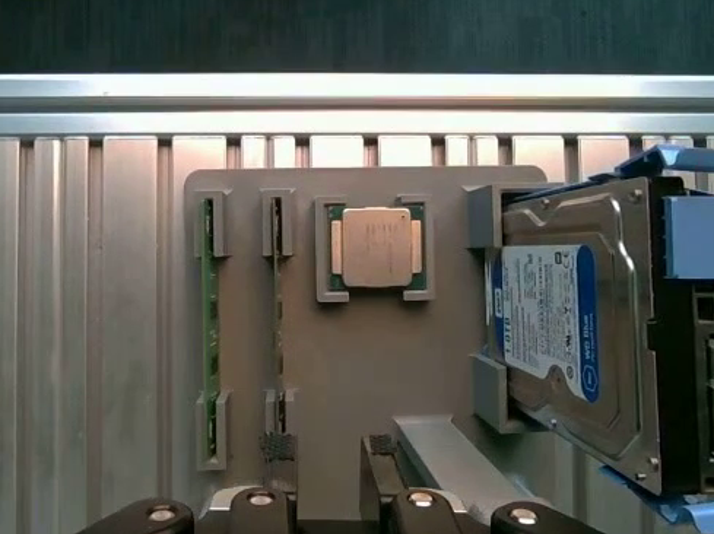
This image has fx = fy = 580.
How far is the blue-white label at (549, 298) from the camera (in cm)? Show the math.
Physical span: about 5.5 cm
Edges: (549, 245), (549, 374)
Span in the image = 374 - 245 = 129 px
Depth = focal length * physical span / span in the image = 580 * 5.5 / 129 = 24.7 cm
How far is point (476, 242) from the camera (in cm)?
31.7
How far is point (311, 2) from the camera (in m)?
1.218
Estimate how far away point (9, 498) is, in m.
0.319
